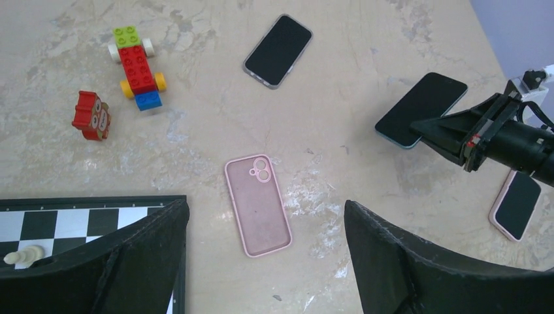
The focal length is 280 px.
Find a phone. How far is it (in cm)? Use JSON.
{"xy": [437, 91], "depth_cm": 44.7}
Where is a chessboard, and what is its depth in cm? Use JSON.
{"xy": [58, 224], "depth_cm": 35.3}
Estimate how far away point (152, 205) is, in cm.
38.7
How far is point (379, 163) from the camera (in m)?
0.52
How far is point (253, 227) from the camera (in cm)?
43.1
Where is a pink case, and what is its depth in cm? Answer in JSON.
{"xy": [264, 229], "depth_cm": 43.4}
